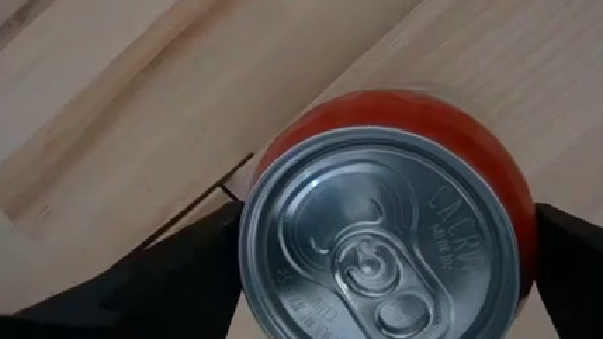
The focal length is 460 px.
**How far off is the surface at (115, 272) from whoever took this picture?**
7.4 cm

**What's the distance from my viewpoint to the surface at (366, 336)?**
9.2 cm

**Determine whether the surface at (174, 93) or the surface at (471, 298) is closer to the camera.**
The surface at (471, 298)

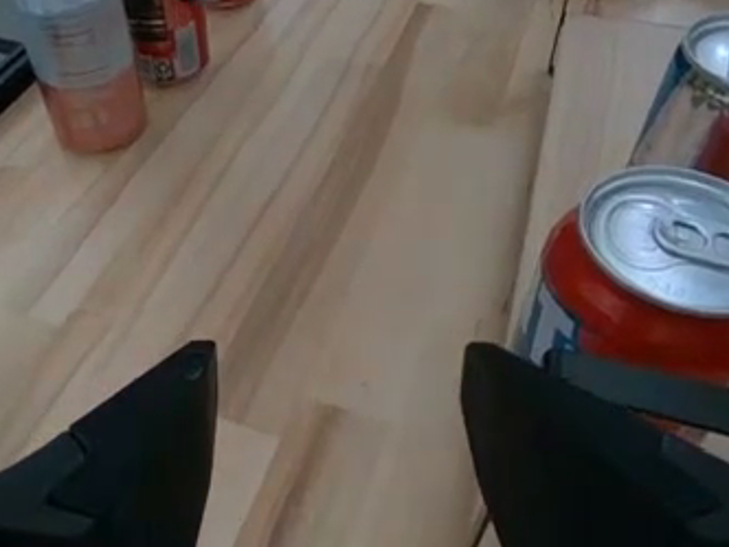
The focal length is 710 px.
**How far off is the surface at (119, 174) from whoever took this picture?**
45.5 cm

**What's the distance from my viewpoint to the surface at (60, 47)?**
40.3 cm

**Determine whether the surface at (420, 416) or the surface at (214, 5) is closer to the camera.**
The surface at (420, 416)

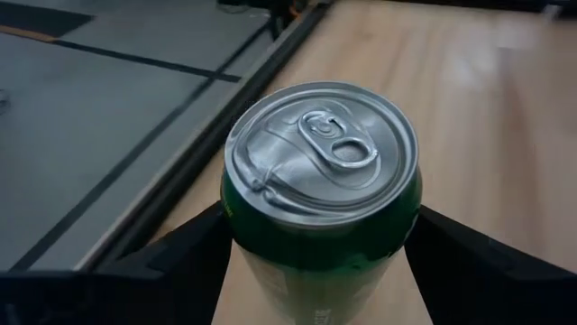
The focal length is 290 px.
**How far off is the surface at (87, 24) from whoever took this picture?**
258.4 cm

**What's the distance from my viewpoint to the surface at (206, 234)?**
7.8 cm

**Determine whether the surface at (466, 214) or the surface at (288, 199) is closer to the camera.**
The surface at (288, 199)

